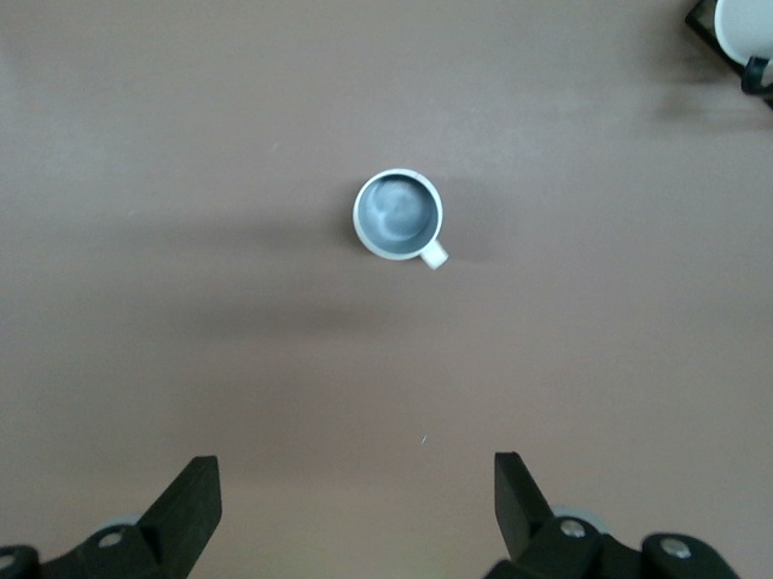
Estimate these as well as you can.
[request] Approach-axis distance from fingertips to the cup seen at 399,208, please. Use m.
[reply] 0.371 metres
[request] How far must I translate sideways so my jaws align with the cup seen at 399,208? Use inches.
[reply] Right by 1.0 inches
